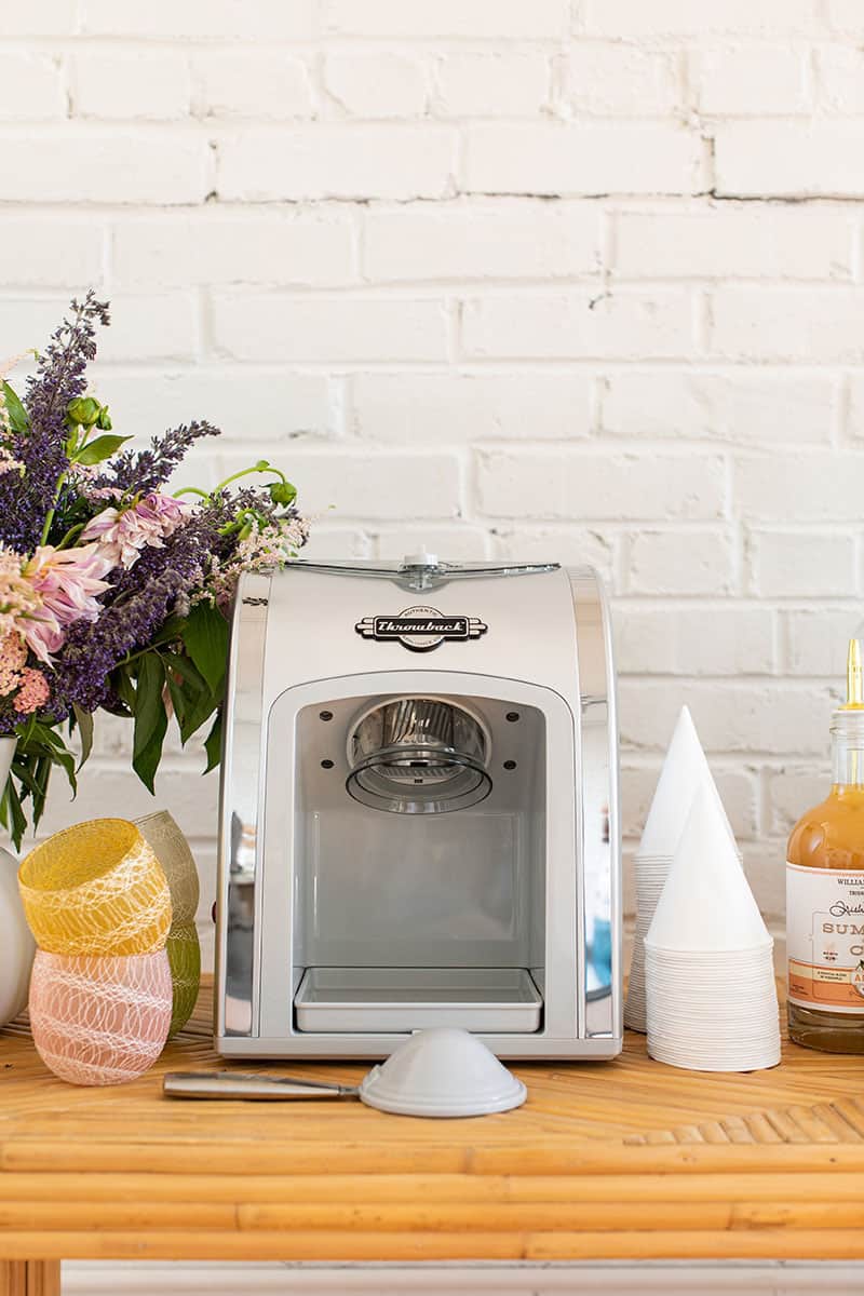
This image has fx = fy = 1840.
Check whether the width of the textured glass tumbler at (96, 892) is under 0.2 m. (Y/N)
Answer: Y
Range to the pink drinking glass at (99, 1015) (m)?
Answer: 1.161 m
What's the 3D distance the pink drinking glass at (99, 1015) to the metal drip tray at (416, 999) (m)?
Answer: 0.203 m
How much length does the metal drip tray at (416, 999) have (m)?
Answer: 0.161 m
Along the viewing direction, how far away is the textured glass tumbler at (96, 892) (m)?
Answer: 1.157 m
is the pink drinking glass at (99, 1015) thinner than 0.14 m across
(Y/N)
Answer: Y
